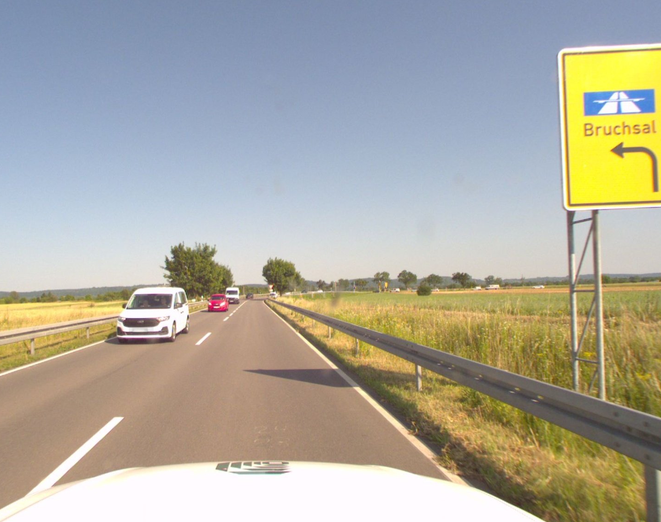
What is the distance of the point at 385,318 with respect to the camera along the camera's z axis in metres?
16.1

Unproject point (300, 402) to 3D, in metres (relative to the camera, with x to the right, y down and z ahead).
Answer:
(-0.46, 1.94, 6.09)

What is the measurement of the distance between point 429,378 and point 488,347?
296 cm

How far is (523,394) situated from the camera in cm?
430

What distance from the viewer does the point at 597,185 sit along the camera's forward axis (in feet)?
18.6

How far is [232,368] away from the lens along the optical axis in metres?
8.79

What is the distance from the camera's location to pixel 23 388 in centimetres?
659

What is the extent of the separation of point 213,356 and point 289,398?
4637mm

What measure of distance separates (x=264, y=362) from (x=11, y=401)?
5161 millimetres

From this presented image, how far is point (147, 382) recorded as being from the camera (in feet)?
24.1

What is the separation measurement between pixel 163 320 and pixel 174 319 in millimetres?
413

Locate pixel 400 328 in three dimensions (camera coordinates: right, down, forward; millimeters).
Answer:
(1854, 1947, 13325)

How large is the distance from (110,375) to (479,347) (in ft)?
24.5

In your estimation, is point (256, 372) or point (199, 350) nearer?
point (256, 372)

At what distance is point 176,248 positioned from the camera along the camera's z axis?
63.7 metres

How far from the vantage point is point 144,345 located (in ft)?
41.8

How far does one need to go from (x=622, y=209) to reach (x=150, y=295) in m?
13.9

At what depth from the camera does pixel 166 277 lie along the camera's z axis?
6836cm

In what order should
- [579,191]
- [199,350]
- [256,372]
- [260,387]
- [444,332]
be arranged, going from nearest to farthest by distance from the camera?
1. [579,191]
2. [260,387]
3. [256,372]
4. [199,350]
5. [444,332]

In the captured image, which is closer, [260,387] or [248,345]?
[260,387]

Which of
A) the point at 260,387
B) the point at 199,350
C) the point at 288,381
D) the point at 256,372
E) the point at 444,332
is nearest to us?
the point at 260,387

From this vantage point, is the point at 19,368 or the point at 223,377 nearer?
the point at 223,377

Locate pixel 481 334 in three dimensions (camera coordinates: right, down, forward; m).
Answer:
(3.05, 1.57, 10.13)
